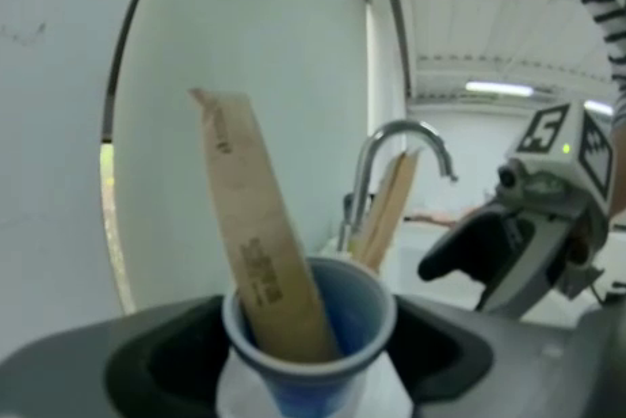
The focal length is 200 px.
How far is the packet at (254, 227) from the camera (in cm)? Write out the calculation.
True span ≈ 3.3 cm
Edge pixels: (221, 239), (288, 215)
Span in pixels = √((288 - 221)² + (239 - 215)²) = 71 px
Depth = focal length · true span / span in pixels = 200 · 3.3 / 71 = 9.3 cm
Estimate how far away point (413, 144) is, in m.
4.09
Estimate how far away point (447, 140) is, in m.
3.72
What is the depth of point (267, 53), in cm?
43.5
